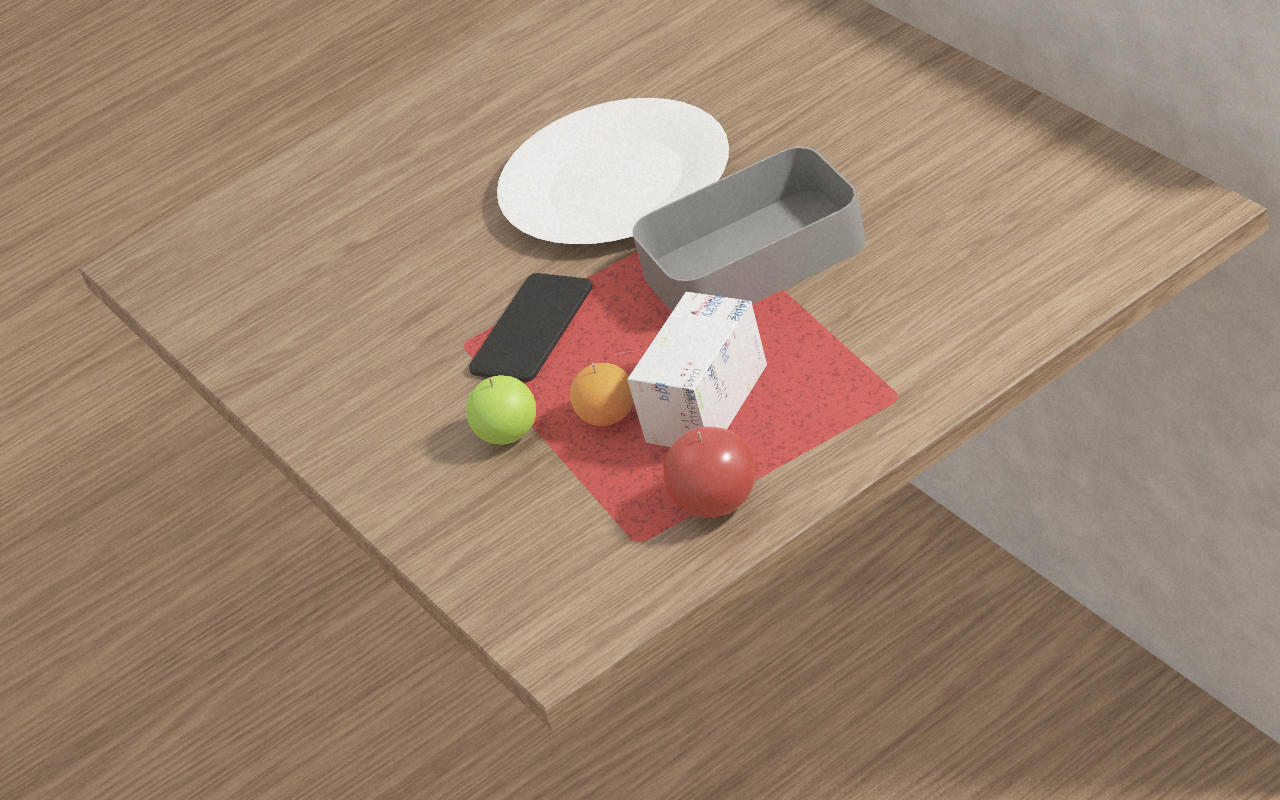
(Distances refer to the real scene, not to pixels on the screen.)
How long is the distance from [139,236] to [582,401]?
2.258ft

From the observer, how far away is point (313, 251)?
8.917 ft

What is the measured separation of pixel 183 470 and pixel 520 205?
4.766ft

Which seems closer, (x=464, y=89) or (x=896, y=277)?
(x=896, y=277)

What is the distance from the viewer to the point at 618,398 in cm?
236.8

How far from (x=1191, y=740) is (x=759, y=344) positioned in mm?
1050

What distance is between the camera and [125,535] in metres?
3.880

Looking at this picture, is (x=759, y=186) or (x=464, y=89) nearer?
(x=759, y=186)

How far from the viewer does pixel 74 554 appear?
387.3 centimetres

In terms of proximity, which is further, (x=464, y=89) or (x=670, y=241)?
(x=464, y=89)

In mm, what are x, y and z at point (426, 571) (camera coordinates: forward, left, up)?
(2307, 193, -155)

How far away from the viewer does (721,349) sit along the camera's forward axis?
232.5 cm

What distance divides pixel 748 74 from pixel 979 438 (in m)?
0.755

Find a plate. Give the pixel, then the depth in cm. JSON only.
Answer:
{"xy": [610, 168], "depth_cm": 270.4}

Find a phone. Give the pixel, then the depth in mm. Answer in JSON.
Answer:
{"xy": [531, 327], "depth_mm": 2525}

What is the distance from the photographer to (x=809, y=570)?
3.506 meters

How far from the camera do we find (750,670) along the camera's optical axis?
3.392 meters

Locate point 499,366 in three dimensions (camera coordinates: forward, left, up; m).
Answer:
(2.490, 0.137, 0.033)

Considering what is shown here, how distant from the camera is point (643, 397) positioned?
2.327 metres
